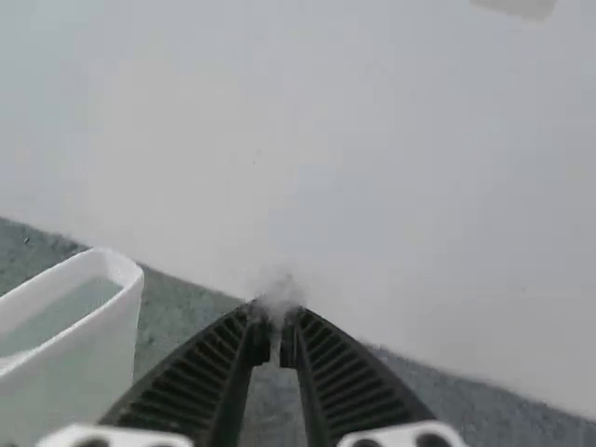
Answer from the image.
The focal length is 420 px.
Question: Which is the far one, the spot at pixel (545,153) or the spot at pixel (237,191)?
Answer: The spot at pixel (237,191)

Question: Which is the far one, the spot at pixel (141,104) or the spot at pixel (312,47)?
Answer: The spot at pixel (141,104)

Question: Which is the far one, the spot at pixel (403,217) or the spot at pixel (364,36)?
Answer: The spot at pixel (403,217)

